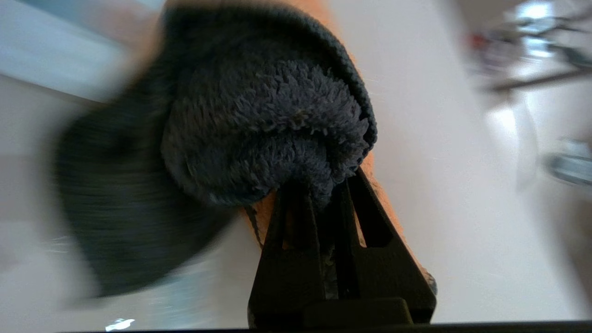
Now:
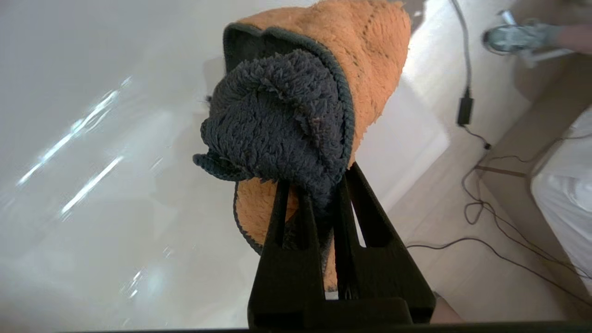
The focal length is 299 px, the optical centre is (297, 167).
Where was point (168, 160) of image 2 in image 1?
out of view
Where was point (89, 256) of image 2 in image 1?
out of view
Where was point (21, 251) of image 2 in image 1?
out of view
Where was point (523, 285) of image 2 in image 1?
out of view
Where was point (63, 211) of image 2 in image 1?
out of view
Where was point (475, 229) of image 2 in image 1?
out of view
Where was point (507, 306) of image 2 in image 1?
out of view
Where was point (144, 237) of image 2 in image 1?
out of view
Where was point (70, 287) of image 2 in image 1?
out of view
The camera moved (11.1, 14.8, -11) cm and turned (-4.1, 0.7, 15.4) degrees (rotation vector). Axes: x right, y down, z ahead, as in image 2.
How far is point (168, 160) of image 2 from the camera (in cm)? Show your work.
In image 1: out of view, so can't triangulate
Depth by eye ≈ 25.3 cm
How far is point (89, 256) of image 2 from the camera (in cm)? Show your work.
In image 1: out of view, so can't triangulate
Depth by eye ≈ 25.1 cm
